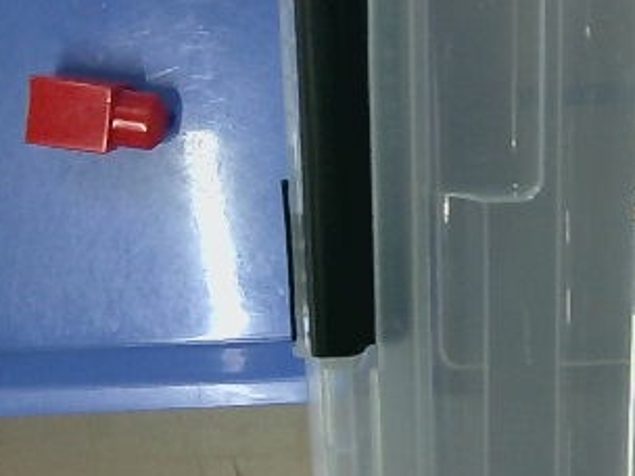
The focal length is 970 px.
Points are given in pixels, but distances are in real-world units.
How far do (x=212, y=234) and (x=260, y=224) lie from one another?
0.079 feet

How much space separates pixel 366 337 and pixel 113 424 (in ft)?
0.79

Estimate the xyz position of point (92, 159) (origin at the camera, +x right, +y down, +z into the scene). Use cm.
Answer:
(-10.7, -3.8, 48.7)

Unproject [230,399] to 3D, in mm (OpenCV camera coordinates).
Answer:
(-40, 77, 480)

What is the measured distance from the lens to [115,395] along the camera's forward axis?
1.600 ft

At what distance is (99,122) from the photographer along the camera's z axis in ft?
1.48

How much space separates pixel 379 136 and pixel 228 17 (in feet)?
0.63

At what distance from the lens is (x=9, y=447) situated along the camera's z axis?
0.52 m

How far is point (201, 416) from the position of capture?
507mm

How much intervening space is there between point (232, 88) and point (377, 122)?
0.18m

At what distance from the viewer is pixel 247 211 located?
48.4cm

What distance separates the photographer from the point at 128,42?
1.555ft

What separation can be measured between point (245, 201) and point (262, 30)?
8.3 centimetres

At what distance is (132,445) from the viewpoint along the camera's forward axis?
51.4 centimetres

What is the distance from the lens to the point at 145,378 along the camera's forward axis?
19.26 inches

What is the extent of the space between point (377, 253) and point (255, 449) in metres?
0.23

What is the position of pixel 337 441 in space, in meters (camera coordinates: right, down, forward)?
(0.007, 0.066, 0.322)

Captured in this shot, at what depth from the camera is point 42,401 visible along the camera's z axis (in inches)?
19.39
